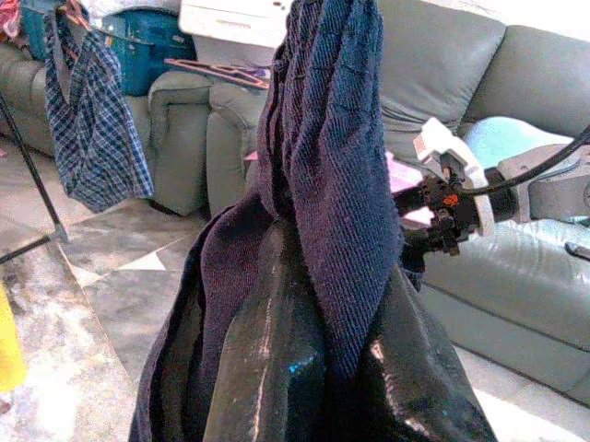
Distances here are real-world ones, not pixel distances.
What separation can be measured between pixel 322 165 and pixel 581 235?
1.356 meters

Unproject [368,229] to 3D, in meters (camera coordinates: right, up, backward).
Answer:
(0.012, -0.001, -0.060)

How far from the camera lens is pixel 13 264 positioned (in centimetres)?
103.5

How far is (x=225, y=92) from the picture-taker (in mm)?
1110

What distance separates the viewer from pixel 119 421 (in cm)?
77.8

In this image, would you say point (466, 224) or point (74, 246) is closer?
point (466, 224)

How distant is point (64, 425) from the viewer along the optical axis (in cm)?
74.8

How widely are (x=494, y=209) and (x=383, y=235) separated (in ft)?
1.041

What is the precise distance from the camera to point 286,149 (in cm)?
7.5

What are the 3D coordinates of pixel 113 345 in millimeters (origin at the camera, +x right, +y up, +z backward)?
(-453, -307, -911)

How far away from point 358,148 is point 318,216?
13mm

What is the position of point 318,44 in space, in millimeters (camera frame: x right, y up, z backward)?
(4, 34, -72)

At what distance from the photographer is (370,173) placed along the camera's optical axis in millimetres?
63

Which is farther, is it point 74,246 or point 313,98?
point 74,246

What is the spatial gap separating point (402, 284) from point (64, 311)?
110.9 cm

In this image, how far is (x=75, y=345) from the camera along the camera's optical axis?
2.918 ft

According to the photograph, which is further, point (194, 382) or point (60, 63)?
point (60, 63)

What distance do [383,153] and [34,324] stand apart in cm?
110.7

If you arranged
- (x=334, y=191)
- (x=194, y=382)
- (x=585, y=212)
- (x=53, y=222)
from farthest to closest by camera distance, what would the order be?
(x=53, y=222) → (x=585, y=212) → (x=194, y=382) → (x=334, y=191)

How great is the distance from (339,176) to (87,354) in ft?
3.334

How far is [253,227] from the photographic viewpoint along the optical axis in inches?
4.14

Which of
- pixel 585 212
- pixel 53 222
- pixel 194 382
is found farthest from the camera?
pixel 53 222

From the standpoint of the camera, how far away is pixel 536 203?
325mm
